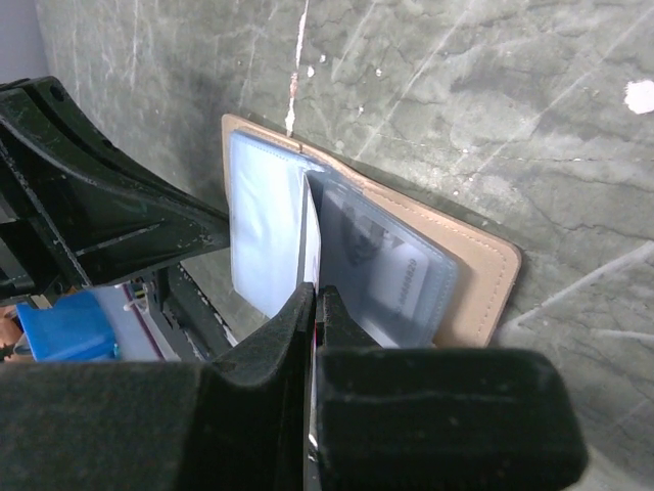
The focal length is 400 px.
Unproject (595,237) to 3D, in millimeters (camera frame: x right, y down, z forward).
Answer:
(65, -1, 100)

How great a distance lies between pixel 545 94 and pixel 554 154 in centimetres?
1.5

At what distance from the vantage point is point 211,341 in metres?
0.329

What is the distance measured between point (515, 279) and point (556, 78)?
5.4cm

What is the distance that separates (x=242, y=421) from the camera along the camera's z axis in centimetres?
4.7

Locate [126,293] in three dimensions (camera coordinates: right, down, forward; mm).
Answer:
(-255, 62, 489)

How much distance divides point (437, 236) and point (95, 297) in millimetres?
755

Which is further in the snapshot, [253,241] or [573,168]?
[253,241]

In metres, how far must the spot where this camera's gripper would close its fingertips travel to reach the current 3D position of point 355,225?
0.026

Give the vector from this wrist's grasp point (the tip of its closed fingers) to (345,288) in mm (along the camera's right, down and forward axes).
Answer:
(8, 2, 14)

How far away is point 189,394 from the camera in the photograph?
0.032 m

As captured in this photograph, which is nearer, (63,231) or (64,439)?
(64,439)

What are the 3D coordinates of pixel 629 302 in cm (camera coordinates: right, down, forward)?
(7.3, 1.5, 9.8)

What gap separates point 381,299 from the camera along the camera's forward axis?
149mm

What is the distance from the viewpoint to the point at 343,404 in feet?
0.101

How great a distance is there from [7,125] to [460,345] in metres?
0.199

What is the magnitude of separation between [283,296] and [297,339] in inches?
4.33

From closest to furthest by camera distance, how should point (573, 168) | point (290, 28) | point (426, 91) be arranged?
point (573, 168), point (426, 91), point (290, 28)

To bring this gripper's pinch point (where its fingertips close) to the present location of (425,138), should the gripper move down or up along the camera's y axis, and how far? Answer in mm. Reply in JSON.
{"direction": "up", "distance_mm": 50}

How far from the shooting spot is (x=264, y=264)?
20.5 cm

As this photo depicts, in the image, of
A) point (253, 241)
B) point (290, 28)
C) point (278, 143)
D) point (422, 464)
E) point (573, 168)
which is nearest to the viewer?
point (422, 464)

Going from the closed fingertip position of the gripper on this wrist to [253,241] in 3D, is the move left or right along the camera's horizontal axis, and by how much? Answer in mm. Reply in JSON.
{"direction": "left", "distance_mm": 38}

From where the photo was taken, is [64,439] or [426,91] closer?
[64,439]

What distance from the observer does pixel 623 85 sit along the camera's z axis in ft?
0.287

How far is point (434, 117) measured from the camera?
0.124 metres

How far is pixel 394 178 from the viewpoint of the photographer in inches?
5.60
